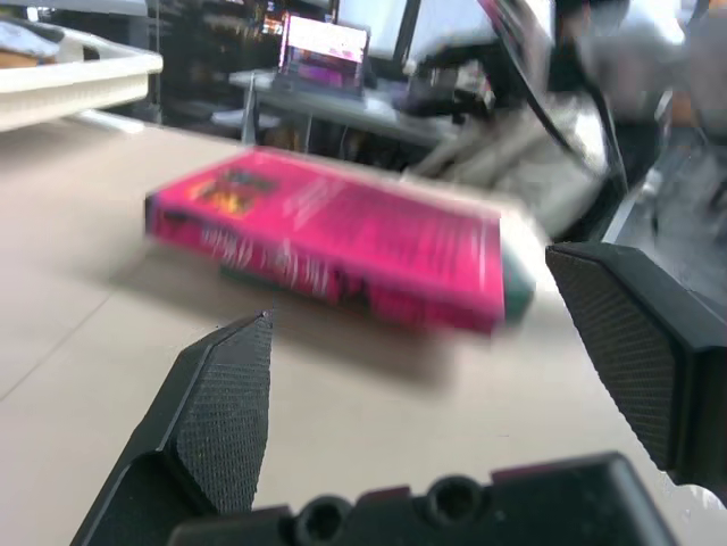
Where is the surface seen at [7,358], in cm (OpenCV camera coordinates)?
(-15.9, 3.7, 19.7)

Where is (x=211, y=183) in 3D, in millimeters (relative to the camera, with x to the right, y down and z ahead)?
(-111, -67, 326)

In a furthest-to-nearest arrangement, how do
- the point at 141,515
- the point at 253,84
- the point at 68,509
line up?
the point at 253,84
the point at 68,509
the point at 141,515

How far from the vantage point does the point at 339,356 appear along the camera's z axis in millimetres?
280

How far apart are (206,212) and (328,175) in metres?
0.152

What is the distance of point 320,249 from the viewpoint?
0.910 feet

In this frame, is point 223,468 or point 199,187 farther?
point 199,187

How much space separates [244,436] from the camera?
84 mm

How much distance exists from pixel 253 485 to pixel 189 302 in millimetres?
204

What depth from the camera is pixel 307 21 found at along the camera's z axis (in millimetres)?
1362

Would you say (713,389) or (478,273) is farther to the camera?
(478,273)

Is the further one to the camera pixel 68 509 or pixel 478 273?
pixel 478 273

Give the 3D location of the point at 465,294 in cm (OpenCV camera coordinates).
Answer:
(6.1, 1.1, 27.1)

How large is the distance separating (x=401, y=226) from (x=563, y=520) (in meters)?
0.308

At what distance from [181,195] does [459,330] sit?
201 mm

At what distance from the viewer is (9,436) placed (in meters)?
0.168

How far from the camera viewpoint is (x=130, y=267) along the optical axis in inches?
10.84

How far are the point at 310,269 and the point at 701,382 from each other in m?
0.231

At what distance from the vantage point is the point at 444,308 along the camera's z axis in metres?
0.269

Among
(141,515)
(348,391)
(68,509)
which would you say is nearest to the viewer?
(141,515)

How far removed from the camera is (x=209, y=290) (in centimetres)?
28.4

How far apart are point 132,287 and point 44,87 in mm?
297

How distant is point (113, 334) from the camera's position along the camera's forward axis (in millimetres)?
231
